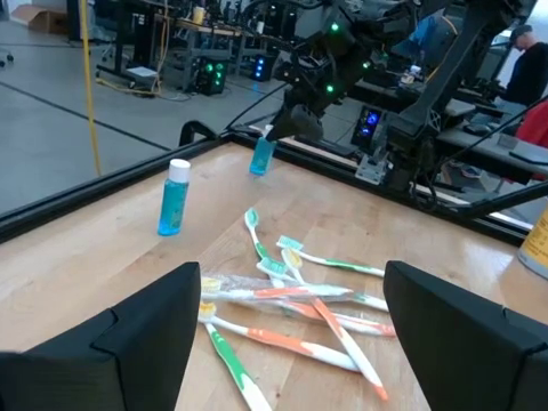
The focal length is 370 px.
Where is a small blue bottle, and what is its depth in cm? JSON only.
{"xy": [178, 177], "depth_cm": 41.5}
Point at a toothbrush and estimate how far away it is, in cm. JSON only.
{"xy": [313, 349], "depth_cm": 32.8}
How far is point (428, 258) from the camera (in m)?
0.56
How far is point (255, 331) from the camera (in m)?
0.33
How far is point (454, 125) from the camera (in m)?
1.38
